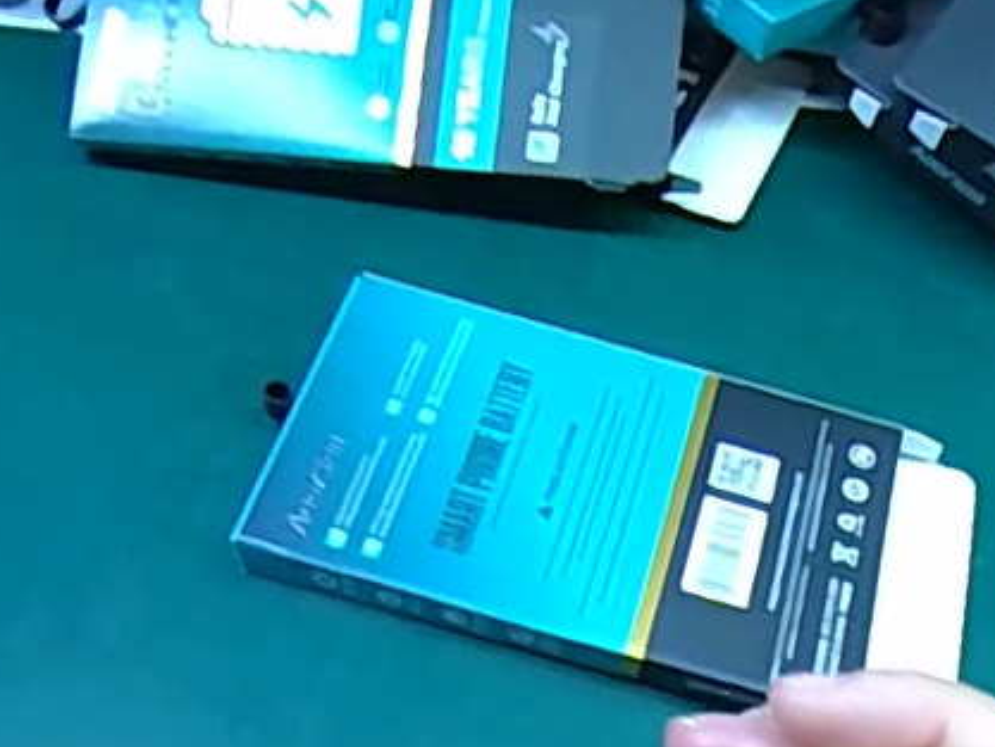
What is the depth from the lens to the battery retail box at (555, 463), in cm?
30.0
